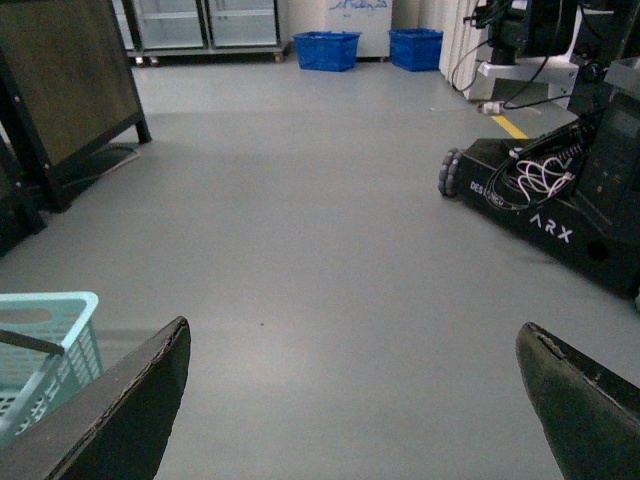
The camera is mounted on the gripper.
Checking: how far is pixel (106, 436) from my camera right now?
6.6 centimetres

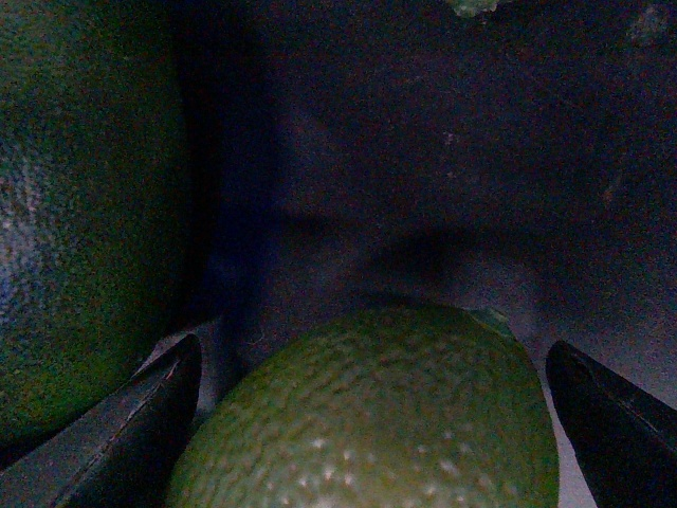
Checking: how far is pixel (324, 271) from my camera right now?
11.0 centimetres

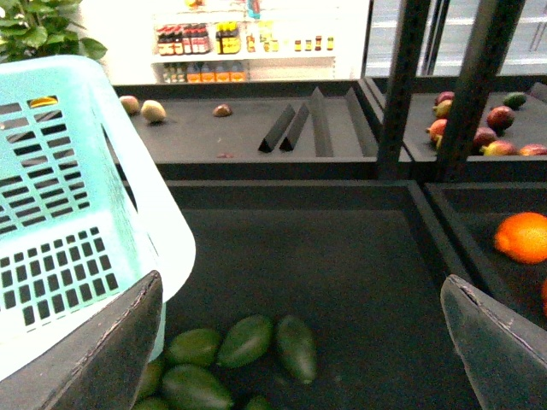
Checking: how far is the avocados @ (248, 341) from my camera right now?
47.6 centimetres

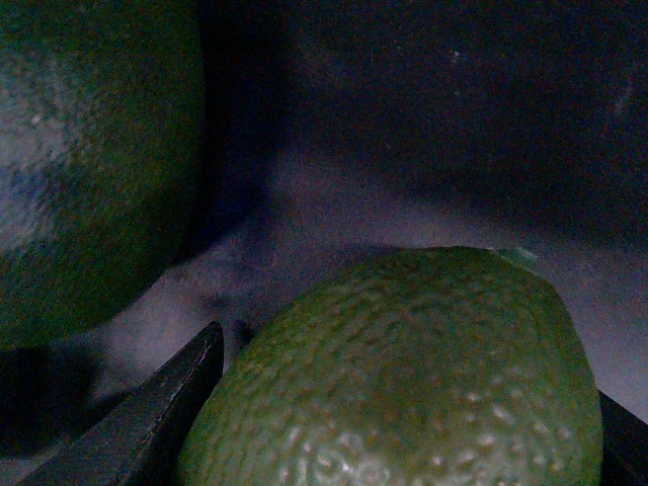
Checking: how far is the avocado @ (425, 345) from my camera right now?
5.6 centimetres

